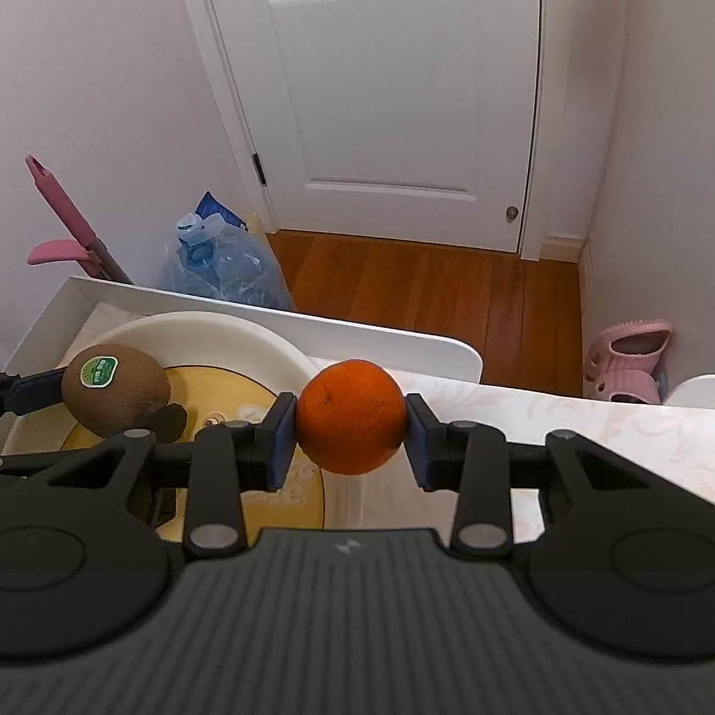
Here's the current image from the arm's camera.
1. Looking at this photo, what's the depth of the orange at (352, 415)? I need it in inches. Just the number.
4.8
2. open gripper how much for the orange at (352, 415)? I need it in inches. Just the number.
1.3
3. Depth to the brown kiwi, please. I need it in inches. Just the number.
7.5
